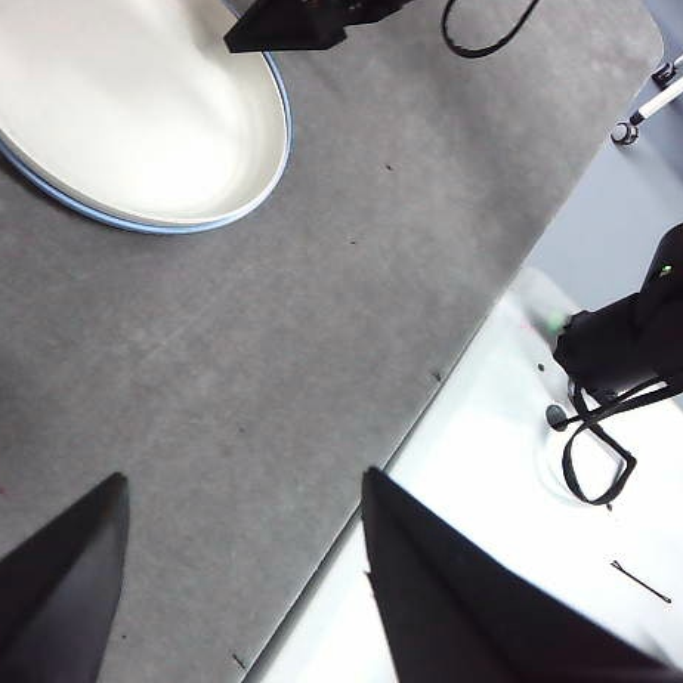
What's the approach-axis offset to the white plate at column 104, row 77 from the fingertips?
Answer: 33.4cm
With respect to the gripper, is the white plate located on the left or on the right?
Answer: left
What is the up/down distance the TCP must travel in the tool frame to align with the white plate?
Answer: up: 7.1cm
